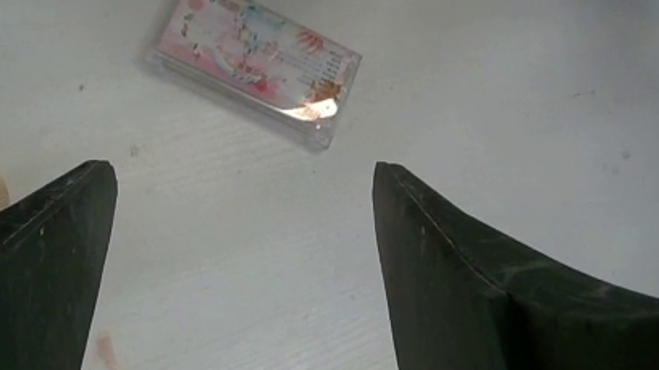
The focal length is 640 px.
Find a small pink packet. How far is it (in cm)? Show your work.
Position in the image: (238, 50)
Edge pixels: (171, 18), (343, 104)
Size in the image = sqrt((343 - 171)**2 + (104 - 18)**2) = 192 px
Physical size ~ 11.1 cm
Distance = focal length * physical size / size in the image = 640 * 11.1 / 192 = 37.0 cm
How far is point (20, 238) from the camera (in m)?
0.096
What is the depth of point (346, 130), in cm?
38.4
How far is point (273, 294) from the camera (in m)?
0.348
